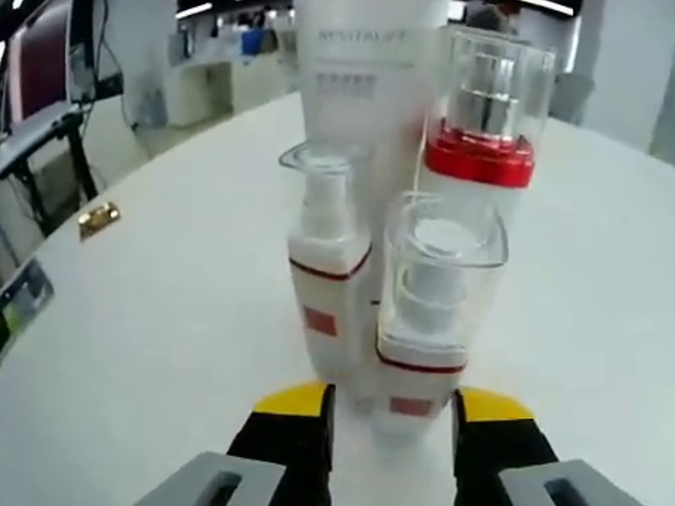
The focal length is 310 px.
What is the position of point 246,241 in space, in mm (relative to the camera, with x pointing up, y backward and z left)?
(9, -265, 79)

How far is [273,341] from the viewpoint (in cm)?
18.7

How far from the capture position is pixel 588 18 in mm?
1366

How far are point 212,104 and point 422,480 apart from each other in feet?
11.919

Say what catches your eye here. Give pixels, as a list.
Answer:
- white table (669, 318)

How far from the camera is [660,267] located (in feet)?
0.683

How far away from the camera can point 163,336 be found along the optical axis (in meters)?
0.188

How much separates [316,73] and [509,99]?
0.068m

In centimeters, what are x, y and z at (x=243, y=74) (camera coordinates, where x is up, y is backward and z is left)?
(147.0, -225.4, 85.1)

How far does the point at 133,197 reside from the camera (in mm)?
350

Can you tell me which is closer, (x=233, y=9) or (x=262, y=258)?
(x=262, y=258)

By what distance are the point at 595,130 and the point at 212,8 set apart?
4919 mm

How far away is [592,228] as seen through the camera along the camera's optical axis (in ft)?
0.873

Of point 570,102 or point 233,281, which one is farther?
point 570,102

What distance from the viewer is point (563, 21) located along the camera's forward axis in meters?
2.702

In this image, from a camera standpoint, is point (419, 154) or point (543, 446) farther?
point (419, 154)

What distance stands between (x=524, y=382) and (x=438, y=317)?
0.421 feet

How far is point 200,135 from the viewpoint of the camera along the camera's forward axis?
0.523 metres
